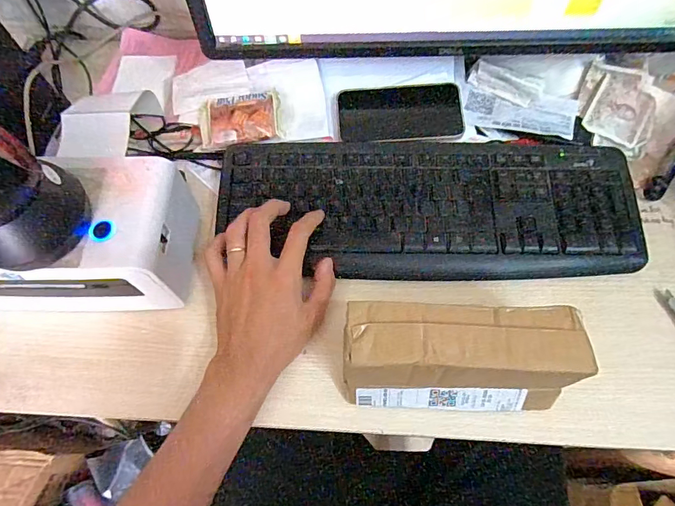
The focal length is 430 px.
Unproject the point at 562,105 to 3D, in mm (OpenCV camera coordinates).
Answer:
(267, -176, 510)

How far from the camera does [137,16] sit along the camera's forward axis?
0.59m

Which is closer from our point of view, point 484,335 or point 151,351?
point 484,335

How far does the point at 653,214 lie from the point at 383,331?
37.0cm

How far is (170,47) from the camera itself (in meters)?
0.61

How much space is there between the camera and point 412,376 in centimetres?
37.2

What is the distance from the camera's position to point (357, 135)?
50.4cm

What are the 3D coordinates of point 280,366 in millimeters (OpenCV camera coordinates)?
(-52, 103, 388)

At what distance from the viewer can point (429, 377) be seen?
1.199ft

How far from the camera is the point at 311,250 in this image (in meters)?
0.44

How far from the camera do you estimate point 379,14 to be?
46.0 cm

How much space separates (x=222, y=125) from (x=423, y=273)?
0.931 ft

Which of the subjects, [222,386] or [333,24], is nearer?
[222,386]

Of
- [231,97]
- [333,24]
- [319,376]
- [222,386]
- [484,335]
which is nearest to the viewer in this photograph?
[484,335]

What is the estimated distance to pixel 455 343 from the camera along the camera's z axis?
33.0cm

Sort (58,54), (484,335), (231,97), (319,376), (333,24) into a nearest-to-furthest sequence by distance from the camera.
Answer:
(484,335), (319,376), (333,24), (231,97), (58,54)

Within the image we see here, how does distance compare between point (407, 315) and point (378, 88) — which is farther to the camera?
point (378, 88)

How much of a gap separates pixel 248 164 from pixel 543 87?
35.4cm

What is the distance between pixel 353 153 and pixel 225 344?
0.823 ft

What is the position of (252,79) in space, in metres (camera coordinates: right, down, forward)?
(-0.104, -0.212, 0.525)

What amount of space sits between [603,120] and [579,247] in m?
0.17

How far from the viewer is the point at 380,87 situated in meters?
0.52

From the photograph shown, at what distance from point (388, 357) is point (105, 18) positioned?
606mm
